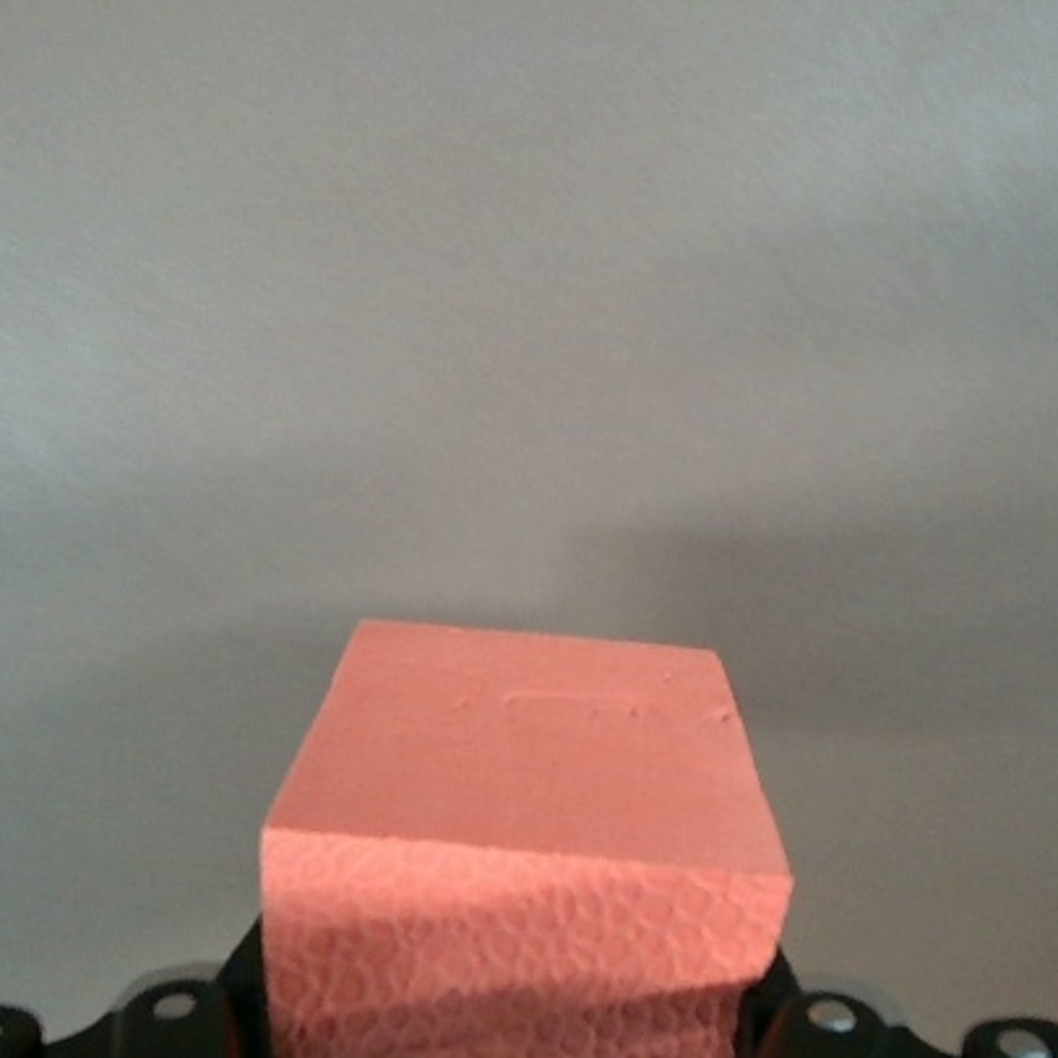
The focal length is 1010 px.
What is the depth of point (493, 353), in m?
0.240
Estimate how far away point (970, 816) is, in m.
0.275
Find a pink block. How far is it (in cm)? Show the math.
Position in the image: (527, 871)
Edge pixels: (264, 900), (785, 900)
Size in pixels = 785 - 264 = 521 px
Real size ~ 5.8 cm
Distance = focal length * real size / size in pixels = 1010 * 5.8 / 521 = 11.2 cm
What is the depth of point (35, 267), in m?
0.232
